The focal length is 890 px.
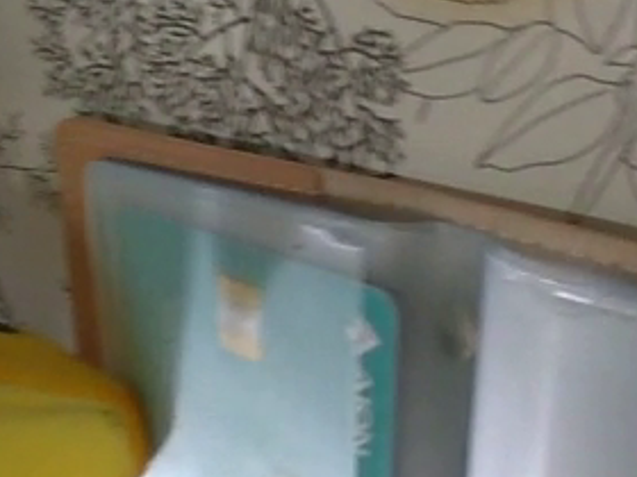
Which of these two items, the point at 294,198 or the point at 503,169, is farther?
the point at 294,198

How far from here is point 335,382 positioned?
0.110m

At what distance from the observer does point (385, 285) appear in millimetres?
104

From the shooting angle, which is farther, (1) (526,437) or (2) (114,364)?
(2) (114,364)

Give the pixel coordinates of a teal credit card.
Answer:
[260, 421]

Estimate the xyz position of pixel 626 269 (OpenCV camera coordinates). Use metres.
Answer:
(0.032, 0.003, 0.092)

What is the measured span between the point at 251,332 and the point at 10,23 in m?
0.082

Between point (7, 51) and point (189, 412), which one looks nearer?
point (189, 412)

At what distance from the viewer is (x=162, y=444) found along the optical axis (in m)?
0.141

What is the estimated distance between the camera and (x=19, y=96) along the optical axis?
166 millimetres

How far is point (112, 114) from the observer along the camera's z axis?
0.484 ft

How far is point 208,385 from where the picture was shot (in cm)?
12.9

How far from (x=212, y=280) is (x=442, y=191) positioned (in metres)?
0.037

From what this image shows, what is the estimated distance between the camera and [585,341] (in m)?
0.094

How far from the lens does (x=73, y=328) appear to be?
0.171 m

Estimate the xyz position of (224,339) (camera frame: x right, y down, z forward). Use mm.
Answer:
(-13, 14, 124)

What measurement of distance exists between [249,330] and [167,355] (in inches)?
0.84

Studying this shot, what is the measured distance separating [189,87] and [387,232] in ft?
0.142
